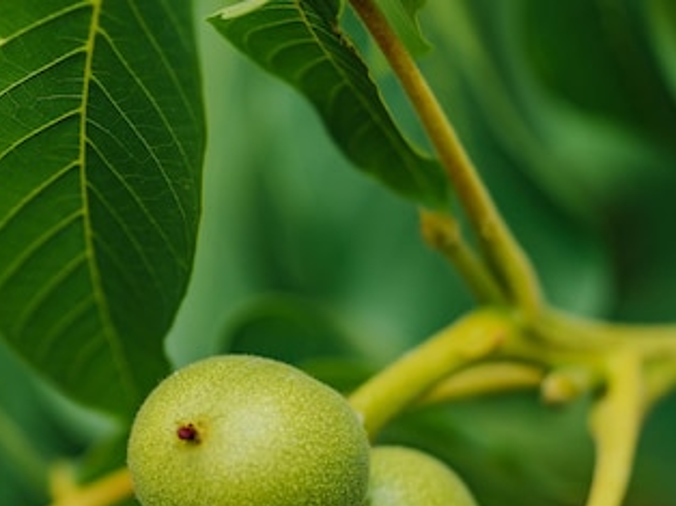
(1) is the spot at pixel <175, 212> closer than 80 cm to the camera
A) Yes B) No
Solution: A
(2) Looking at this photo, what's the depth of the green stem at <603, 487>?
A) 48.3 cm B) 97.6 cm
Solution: A
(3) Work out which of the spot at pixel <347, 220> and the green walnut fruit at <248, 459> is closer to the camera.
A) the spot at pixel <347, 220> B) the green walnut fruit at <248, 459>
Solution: B
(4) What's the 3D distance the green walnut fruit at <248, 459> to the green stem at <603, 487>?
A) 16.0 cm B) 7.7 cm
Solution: B
